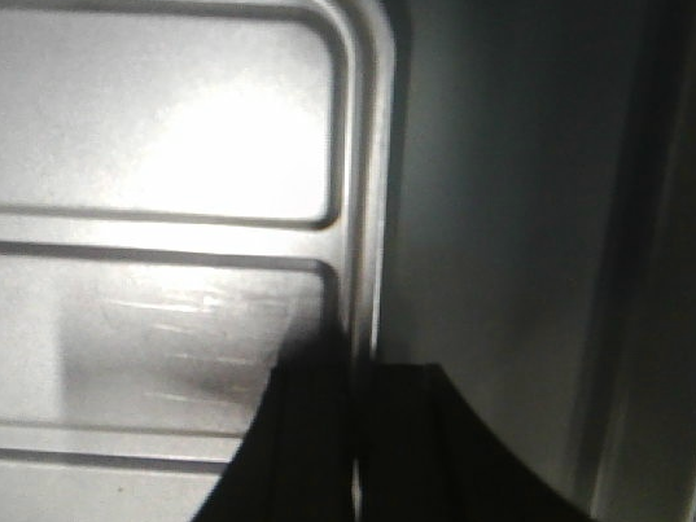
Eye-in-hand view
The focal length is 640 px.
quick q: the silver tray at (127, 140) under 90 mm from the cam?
no
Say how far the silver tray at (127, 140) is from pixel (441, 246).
approx. 63 mm
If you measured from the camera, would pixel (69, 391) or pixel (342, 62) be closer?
pixel (342, 62)
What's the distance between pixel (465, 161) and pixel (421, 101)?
approx. 14 mm
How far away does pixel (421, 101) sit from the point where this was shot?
approx. 118 mm
